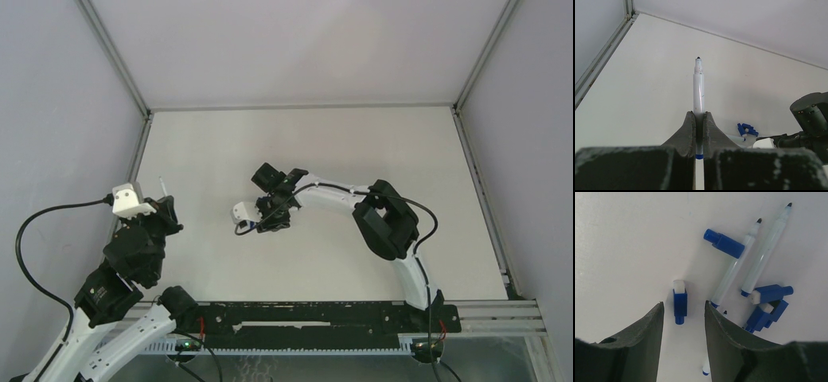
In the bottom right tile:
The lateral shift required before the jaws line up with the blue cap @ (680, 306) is 0.4 centimeters to the left.
